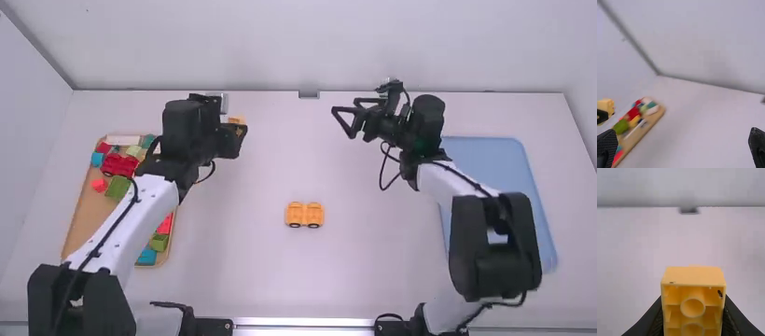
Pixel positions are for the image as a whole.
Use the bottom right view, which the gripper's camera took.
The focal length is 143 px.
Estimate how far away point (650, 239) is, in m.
0.337
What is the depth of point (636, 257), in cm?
31.0
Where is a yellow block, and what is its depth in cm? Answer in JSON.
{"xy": [692, 274], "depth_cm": 7.5}
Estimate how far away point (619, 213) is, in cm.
34.3
